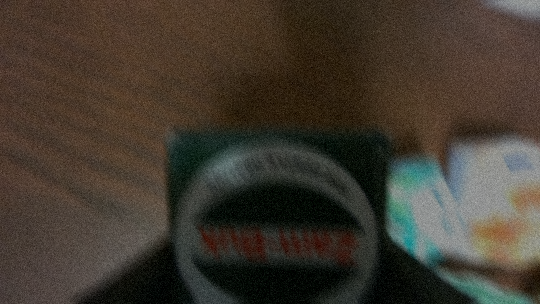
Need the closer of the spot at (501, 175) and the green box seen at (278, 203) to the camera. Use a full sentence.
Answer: Of the spot at (501, 175) and the green box seen at (278, 203), the shallower in depth is the green box seen at (278, 203).
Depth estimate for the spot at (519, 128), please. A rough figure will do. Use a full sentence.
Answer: The z-distance from the camera to the spot at (519, 128) is 19 centimeters.
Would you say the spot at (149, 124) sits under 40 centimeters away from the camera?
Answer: yes
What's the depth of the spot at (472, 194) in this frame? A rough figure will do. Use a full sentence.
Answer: The photo places the spot at (472, 194) at a depth of 16 centimeters.
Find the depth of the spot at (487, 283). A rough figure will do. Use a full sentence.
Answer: The spot at (487, 283) lies at roughly 16 centimeters from the camera.
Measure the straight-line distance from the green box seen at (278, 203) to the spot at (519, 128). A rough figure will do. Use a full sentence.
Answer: The straight-line distance between the green box seen at (278, 203) and the spot at (519, 128) is 21 centimeters.
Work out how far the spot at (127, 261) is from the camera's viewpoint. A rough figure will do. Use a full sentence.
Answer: The camera is separated from the spot at (127, 261) by 15 centimeters.
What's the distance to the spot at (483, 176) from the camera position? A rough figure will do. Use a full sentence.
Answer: The distance from the camera to the spot at (483, 176) is 16 centimeters.
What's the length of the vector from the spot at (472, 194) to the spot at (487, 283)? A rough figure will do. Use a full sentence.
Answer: The Euclidean distance from the spot at (472, 194) to the spot at (487, 283) measures 5 centimeters.
